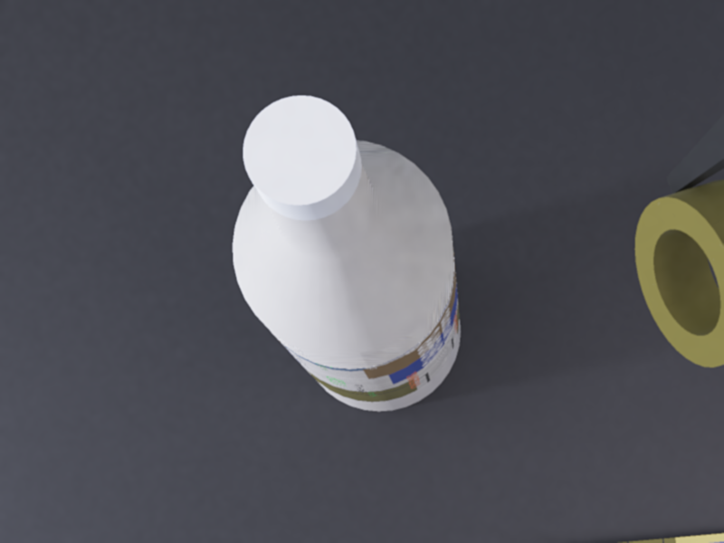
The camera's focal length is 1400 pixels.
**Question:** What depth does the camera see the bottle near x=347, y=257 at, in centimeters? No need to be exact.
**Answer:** approximately 43 cm

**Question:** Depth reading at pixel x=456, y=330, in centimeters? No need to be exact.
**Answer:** approximately 61 cm

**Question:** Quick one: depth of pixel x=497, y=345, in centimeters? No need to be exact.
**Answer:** approximately 66 cm

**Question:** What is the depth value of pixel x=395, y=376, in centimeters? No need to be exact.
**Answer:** approximately 55 cm

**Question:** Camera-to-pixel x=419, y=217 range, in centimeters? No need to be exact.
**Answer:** approximately 46 cm

